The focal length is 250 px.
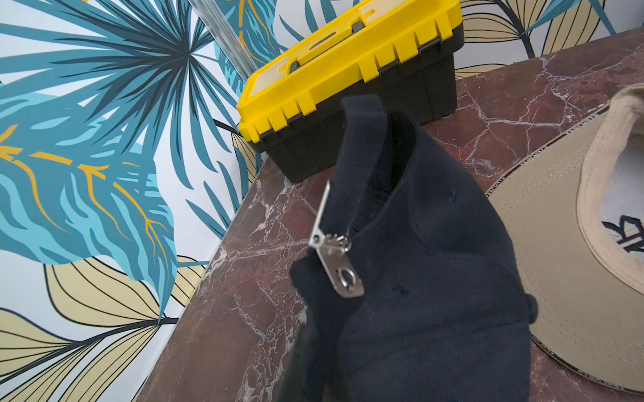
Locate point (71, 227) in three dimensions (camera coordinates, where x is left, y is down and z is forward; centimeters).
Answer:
(37.2, 3.6, 35.8)

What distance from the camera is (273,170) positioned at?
0.595 m

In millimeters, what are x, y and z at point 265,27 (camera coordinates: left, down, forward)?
(132, -375, 559)

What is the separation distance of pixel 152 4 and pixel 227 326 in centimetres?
58.3

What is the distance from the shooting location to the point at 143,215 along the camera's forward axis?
1.433 feet

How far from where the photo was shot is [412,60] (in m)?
0.342

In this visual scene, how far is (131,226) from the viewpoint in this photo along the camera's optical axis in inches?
16.52

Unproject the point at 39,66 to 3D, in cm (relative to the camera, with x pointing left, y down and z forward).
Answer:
(40.7, -18.2, 33.8)

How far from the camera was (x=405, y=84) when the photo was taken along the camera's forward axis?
0.376 meters

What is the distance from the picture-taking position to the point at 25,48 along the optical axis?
328mm

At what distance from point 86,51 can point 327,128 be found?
408 mm

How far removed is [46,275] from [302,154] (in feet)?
1.339

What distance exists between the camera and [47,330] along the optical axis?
331mm

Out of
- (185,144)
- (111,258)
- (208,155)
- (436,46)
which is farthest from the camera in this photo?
(208,155)

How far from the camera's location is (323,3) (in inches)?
19.20

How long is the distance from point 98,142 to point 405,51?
0.489 m

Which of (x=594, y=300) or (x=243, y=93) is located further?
(x=243, y=93)

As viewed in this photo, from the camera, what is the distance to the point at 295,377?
6.9 cm

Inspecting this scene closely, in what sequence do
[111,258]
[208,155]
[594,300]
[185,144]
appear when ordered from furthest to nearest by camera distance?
1. [208,155]
2. [185,144]
3. [111,258]
4. [594,300]

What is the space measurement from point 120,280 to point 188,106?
0.340 meters

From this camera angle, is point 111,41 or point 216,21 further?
point 216,21

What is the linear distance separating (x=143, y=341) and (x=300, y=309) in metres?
0.303

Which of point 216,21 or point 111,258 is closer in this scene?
point 111,258
